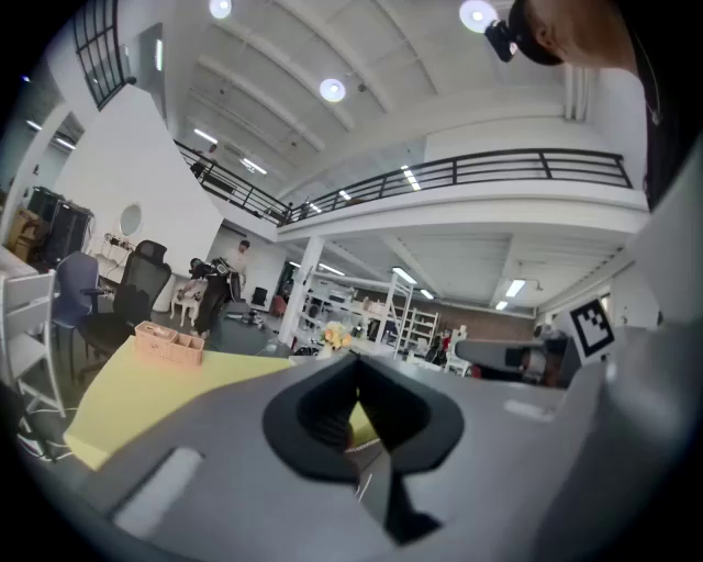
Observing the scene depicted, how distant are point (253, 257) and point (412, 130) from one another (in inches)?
243.96

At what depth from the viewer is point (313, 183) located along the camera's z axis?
644.7cm

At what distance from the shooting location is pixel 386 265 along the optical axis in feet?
17.198

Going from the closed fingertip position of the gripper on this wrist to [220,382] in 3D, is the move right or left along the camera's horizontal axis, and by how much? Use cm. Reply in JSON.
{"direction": "left", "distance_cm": 56.9}

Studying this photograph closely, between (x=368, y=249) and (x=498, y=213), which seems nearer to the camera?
(x=498, y=213)

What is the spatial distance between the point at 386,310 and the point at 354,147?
473.8 centimetres

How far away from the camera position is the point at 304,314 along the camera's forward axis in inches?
121.30

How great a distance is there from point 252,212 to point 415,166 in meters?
4.845

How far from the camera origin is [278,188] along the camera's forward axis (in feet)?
23.512

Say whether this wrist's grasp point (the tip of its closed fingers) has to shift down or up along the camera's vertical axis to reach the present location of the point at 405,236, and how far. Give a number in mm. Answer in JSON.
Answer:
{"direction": "up", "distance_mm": 805}

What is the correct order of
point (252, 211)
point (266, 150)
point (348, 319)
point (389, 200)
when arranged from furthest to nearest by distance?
1. point (266, 150)
2. point (252, 211)
3. point (348, 319)
4. point (389, 200)

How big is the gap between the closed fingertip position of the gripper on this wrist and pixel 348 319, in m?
2.680

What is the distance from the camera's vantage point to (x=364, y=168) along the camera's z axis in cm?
577.2

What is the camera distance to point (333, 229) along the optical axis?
10.254 ft

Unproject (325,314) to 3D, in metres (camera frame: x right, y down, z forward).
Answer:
(-0.484, 0.683, 2.808)

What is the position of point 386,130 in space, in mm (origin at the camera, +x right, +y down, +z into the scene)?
(865, -3875, 3526)

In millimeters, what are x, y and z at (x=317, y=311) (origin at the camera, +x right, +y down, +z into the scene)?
(-658, 667, 2988)

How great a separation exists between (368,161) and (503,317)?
8.037m

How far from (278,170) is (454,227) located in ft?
25.695

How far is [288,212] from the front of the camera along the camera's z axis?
18.137 ft

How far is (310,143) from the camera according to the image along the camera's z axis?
192.45 inches

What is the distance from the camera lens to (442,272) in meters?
4.330

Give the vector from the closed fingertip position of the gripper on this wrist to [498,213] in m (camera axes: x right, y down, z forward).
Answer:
(1.551, -0.722, 1.279)

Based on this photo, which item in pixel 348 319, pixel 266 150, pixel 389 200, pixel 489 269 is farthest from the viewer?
pixel 266 150

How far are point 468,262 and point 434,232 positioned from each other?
197.1cm

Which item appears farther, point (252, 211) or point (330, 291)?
point (252, 211)
